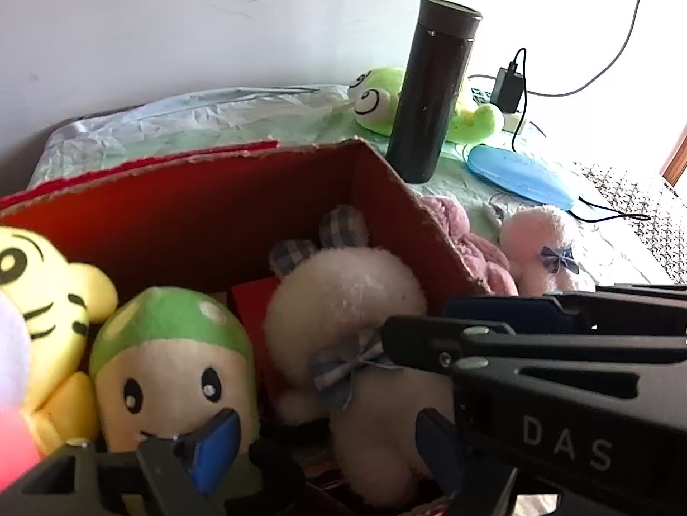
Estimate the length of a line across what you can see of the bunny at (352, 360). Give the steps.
Actual size ≈ 12.4 cm
Opposite edges: (319, 249), (396, 506)
Size in pixels = √((396 - 319)² + (506 - 249)²) = 268 px
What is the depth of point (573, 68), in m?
0.663
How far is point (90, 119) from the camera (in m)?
0.444
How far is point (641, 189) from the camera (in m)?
0.910
